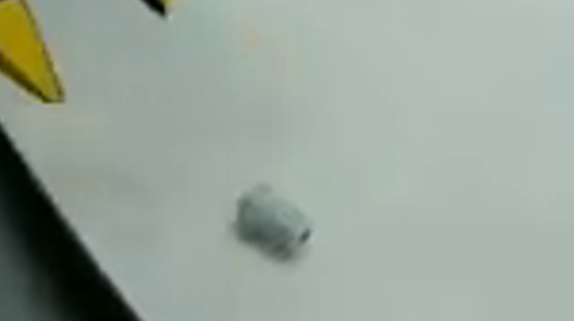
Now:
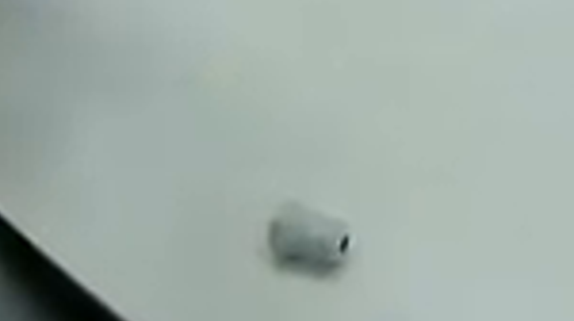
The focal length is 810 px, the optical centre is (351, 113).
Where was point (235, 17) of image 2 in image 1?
out of view
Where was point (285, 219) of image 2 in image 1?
[256, 198]
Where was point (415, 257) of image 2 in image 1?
[365, 270]
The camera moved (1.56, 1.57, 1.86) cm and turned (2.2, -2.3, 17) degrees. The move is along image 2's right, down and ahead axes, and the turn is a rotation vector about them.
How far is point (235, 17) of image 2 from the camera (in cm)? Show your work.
Match in image 1: out of view, so can't triangulate
Depth ≈ 47.0 cm
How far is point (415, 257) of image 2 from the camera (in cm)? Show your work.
Match in image 1: (365, 270)
Lens distortion: small
Without the rotation = (365, 270) rotated by (-2.2, 2.3, -17) degrees = (448, 287)
Disparity in x = 448 − 415 = 33 px
Pixels from centre = 448 − 351 = 97 px
Depth = (focal length × move right − pixels from centre × move ahead) ÷ disparity = (810 × 1.56 − 97 × 1.86) ÷ 33 = (1263.6 − 180.42) ÷ 33 = 1083.18 ÷ 33 = 32.8 cm
